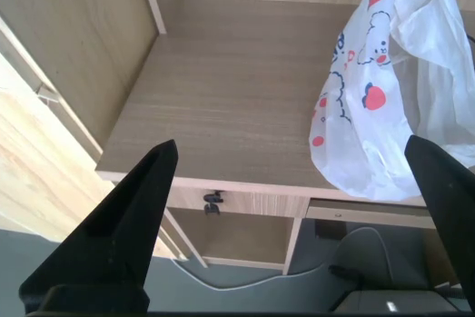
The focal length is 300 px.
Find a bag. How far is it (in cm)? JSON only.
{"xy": [388, 91], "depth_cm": 33.3}
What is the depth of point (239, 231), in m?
1.009
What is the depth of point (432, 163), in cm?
10.6
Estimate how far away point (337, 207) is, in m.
0.518
